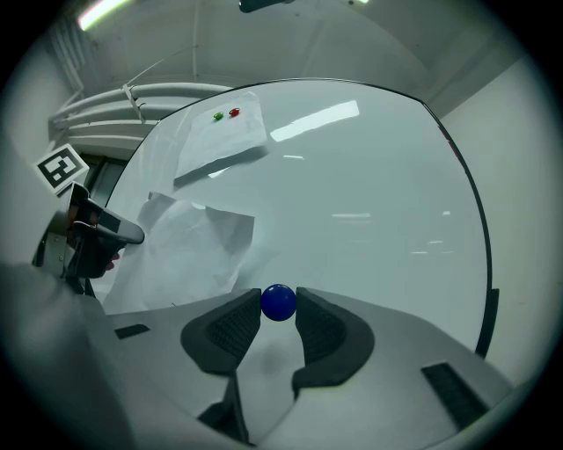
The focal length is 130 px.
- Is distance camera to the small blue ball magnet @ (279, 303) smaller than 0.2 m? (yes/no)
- yes
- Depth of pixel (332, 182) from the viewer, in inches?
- approx. 6.5 in
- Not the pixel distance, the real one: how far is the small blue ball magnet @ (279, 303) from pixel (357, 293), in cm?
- approx. 8.3 cm
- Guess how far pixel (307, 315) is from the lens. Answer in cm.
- approx. 8.5 cm
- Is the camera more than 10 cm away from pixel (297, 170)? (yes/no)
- yes
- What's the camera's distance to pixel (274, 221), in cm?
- approx. 15.8 cm
